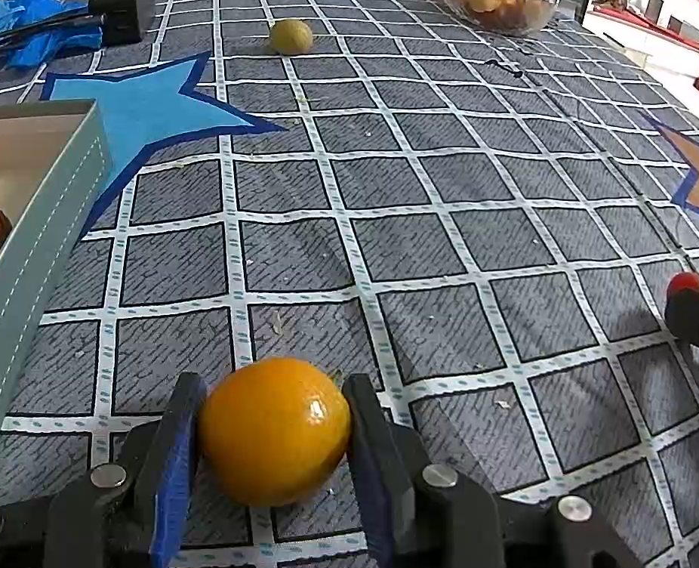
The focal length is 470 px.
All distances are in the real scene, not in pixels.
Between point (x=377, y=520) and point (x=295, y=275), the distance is 4in.
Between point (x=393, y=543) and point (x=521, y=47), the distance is 16in.
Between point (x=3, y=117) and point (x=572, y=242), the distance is 10in.
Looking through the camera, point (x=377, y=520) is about 3in away.
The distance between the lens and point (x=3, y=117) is 6in.
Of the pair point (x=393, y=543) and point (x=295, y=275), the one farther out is point (x=295, y=275).
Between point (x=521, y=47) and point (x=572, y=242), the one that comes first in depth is point (x=572, y=242).
